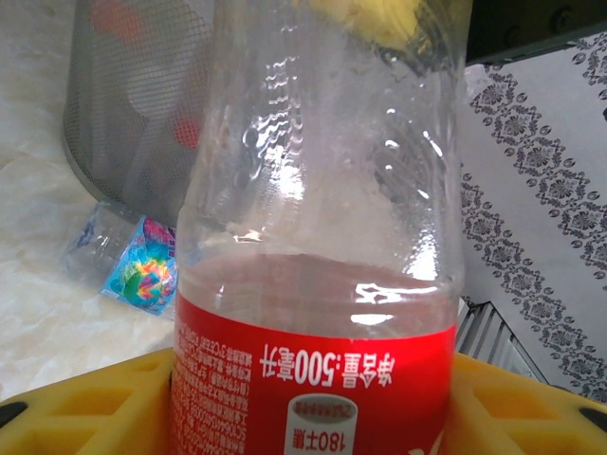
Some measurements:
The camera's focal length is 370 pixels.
Is the surface at x=114, y=116 set back farther from the camera than the surface at x=579, y=400? (yes/no) yes
is the surface at x=112, y=267 further away than 17 cm from cam
(yes/no) yes
Estimate the distance that separates the surface at x=493, y=181 and the surface at x=401, y=344. Use centimetres. A rough figure will do. Digits only. 65
Which sits in front relative to the camera, the surface at x=493, y=181 or the surface at x=401, y=344? surface at x=401, y=344
From where the camera stands, is the surface at x=565, y=255 or the surface at x=562, y=410 closer? surface at x=562, y=410
Distance between the surface at x=112, y=267 and the surface at x=565, y=255 please
Use centimetres. A rough figure will do. Digits only. 65
